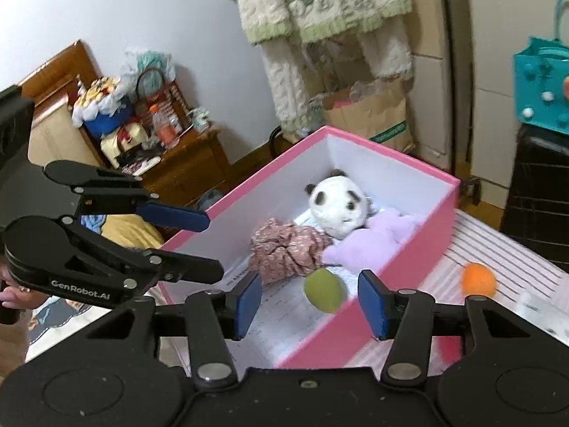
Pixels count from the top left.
- The orange ball — depth, in m? No need to be exact. Leave out the unit.
= 0.30
- How far away does the pink box sit from the point where this was shot, in m? No need to be exact. Leave out the unit.
= 0.34
- I'd like to know the width of the panda plush. Report lengths in m. No need to be exact. Leave out the unit.
= 0.07
